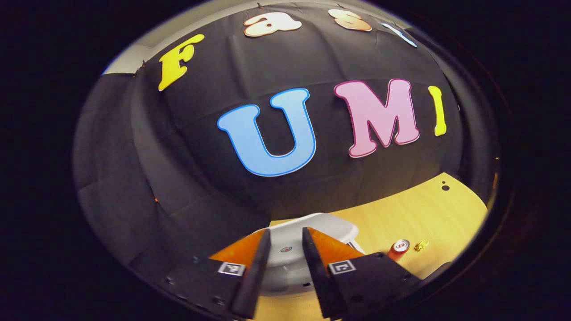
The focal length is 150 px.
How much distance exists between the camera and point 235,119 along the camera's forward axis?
1.514 feet

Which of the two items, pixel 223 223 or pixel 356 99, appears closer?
pixel 356 99

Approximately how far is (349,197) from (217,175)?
0.619 metres

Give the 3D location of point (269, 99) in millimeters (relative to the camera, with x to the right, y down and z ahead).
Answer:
(-57, -251, 440)

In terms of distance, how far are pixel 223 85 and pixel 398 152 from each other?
763 mm

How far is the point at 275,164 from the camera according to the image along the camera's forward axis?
53.5 centimetres

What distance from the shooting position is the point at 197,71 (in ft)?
1.239

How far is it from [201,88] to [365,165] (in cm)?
74.1

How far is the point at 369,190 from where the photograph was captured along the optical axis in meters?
0.589

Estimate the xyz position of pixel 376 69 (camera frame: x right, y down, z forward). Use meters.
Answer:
(0.346, -0.408, 0.343)

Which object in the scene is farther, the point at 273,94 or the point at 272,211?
the point at 272,211

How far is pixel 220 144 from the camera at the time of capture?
50.7 centimetres

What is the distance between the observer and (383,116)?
1.372ft

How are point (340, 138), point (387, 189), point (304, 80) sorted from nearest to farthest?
point (304, 80) < point (340, 138) < point (387, 189)

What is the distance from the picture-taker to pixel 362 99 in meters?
0.409

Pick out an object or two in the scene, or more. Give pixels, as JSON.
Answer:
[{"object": "can", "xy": [398, 248]}]

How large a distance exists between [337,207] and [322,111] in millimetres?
510

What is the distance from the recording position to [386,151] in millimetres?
481
